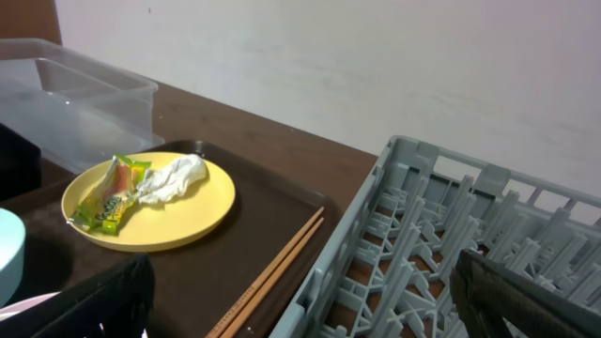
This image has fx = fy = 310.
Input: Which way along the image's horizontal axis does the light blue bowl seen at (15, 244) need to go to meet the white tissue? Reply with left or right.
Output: right
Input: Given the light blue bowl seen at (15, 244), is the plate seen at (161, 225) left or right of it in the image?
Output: right
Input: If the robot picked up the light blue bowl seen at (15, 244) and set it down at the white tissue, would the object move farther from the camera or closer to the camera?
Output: farther
